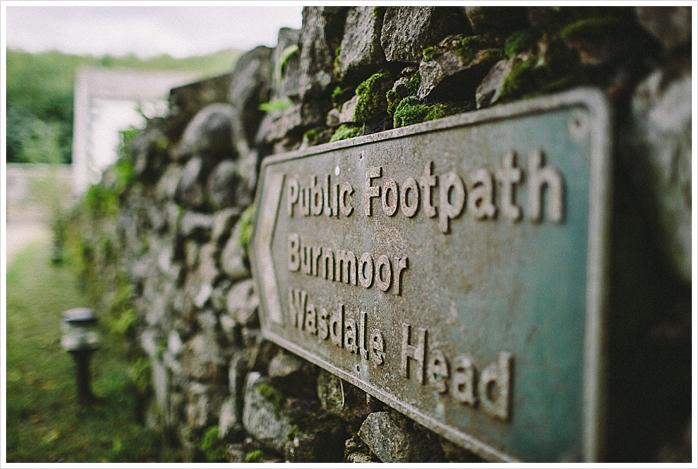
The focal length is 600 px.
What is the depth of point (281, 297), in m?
1.789
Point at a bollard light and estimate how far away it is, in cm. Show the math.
Position in the image: (80, 346)
Endpoints: (78, 308), (84, 403)
Apparent size = sqrt((84 - 78)^2 + (403 - 308)^2) = 95 px
True size ≈ 48.0 cm
Distance from the camera = focal length * true size / apparent size = 600 * 48.0 / 95 = 303.2 cm
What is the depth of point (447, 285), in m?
1.186
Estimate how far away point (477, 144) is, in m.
1.114
